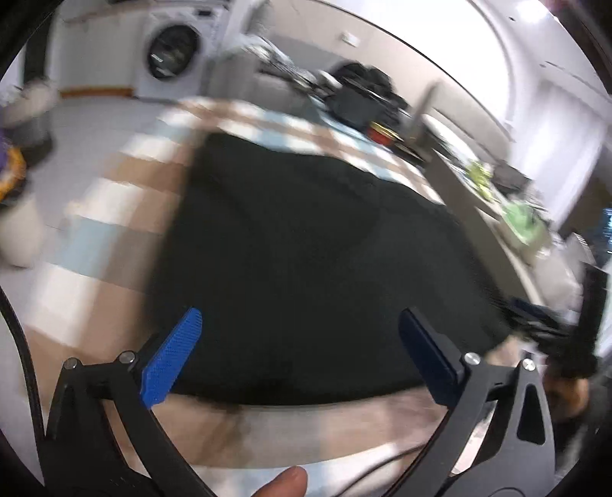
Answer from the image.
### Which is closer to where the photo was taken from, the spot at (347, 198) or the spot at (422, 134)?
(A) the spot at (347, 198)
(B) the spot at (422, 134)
A

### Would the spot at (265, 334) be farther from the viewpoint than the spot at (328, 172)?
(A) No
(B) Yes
A

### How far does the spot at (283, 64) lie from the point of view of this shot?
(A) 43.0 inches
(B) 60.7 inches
B

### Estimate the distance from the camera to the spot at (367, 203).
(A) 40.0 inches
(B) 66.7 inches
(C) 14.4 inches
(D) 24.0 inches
C

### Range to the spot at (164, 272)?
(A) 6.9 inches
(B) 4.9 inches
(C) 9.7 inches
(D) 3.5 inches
A

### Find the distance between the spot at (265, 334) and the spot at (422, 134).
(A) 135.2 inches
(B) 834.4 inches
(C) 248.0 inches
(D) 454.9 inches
A

